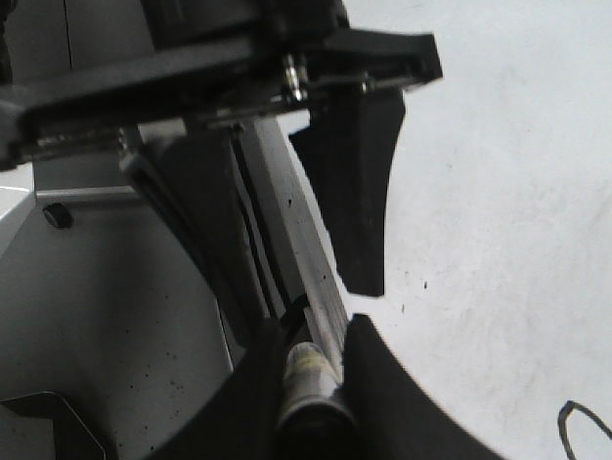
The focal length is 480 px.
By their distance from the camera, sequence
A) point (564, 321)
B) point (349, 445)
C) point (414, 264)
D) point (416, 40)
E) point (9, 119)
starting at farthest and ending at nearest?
1. point (414, 264)
2. point (564, 321)
3. point (416, 40)
4. point (9, 119)
5. point (349, 445)

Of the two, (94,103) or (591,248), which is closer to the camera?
(94,103)

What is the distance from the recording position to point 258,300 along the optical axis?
0.475 ft

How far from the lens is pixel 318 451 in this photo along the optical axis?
65 millimetres

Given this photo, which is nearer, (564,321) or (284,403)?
(284,403)

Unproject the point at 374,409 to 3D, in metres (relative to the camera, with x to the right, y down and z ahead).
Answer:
(0.010, 0.027, 0.072)

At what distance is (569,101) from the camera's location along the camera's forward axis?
26.6 cm

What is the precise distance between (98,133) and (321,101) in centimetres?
7.0

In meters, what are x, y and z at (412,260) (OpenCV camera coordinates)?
(0.063, 0.018, 0.282)

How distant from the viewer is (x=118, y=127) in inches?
4.80

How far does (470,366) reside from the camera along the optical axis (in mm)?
251

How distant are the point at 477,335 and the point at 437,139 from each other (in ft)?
0.39

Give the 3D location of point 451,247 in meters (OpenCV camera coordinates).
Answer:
(0.083, 0.010, 0.274)

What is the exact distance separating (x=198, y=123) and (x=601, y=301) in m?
0.21

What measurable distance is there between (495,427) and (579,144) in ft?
0.50

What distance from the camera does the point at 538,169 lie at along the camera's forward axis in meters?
0.26

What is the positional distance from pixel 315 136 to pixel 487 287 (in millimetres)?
144

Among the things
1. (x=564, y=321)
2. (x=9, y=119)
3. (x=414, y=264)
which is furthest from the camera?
(x=414, y=264)

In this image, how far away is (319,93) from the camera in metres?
0.15

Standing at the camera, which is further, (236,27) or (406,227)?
(406,227)

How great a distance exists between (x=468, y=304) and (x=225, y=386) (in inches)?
8.12

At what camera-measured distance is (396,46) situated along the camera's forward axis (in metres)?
0.15

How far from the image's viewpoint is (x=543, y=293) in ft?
0.81
